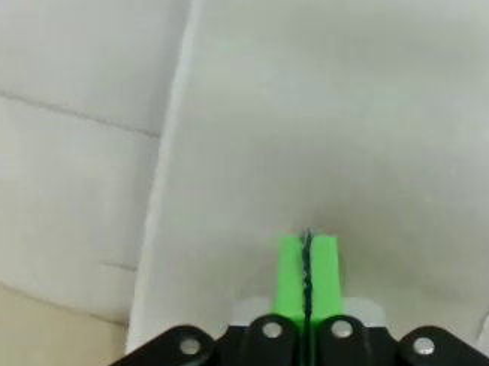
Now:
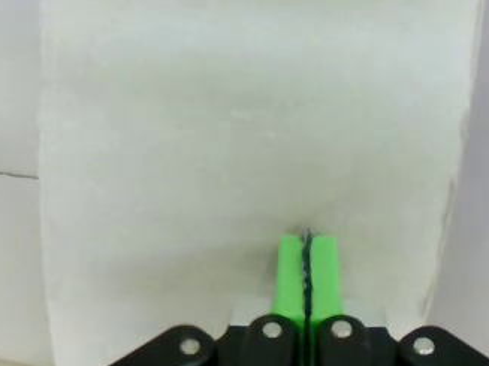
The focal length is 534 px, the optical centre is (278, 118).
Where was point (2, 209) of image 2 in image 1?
[80, 152]
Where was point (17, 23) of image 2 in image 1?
out of view
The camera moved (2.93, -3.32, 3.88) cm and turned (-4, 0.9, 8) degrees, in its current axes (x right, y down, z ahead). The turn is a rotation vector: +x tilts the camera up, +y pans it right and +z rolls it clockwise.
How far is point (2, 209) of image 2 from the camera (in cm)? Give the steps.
Match in image 1: (80, 152)
Lens distortion: too large to triangulate
Estimated depth: about 25.3 cm
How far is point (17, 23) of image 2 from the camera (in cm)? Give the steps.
Match in image 1: out of view, so can't triangulate
Estimated depth: about 23.5 cm
